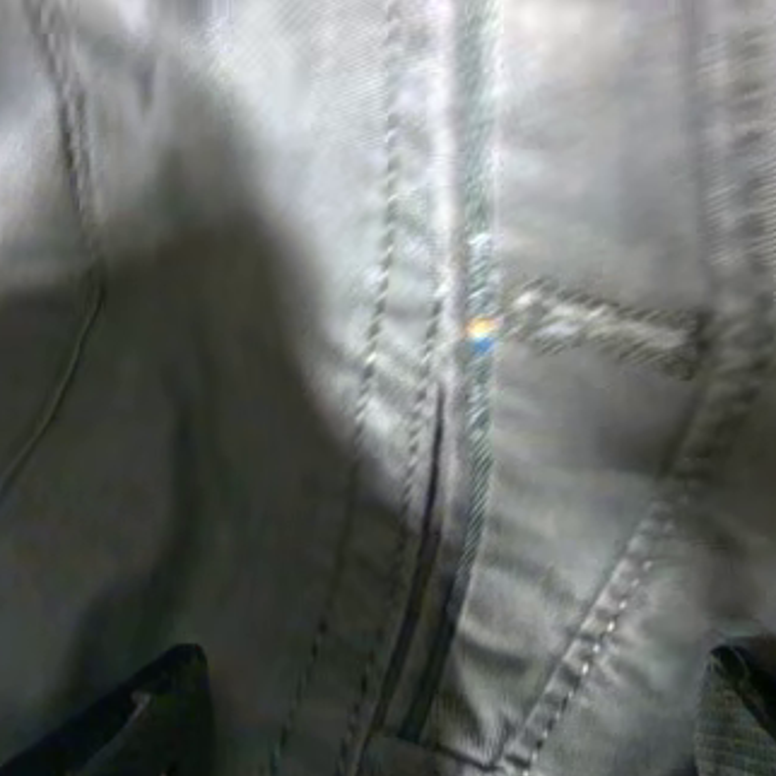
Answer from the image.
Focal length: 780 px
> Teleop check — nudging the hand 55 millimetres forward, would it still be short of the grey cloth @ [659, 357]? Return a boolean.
False
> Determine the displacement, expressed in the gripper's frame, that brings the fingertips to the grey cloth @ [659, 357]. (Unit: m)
Go 0.027 metres to the right, 0.036 metres up and 0.026 metres forward.
